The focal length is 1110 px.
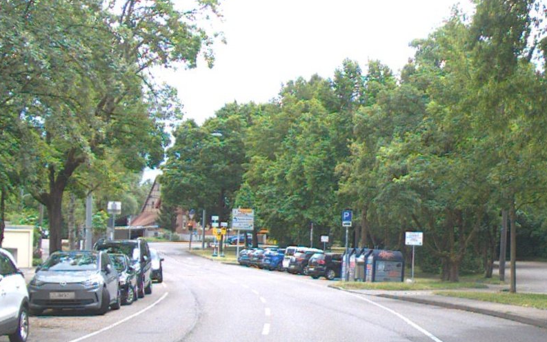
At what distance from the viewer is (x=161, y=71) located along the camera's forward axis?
145 feet

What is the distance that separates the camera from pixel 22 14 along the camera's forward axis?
80.5 feet

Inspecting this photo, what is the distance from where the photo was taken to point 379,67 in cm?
7295

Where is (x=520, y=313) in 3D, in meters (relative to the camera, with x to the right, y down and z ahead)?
(5.95, 3.27, 26.33)

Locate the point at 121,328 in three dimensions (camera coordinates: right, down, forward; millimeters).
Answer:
(-3169, 3173, 23816)

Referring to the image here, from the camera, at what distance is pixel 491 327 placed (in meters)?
23.8

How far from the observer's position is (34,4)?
22.9 m

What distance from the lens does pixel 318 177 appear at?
7137 cm

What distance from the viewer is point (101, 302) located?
27.6 meters

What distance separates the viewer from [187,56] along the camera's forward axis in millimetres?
39595

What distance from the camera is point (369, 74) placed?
7311 centimetres

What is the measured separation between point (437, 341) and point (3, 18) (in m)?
9.90

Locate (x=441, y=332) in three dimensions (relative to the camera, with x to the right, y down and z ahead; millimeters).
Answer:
(3441, 3152, 22578)
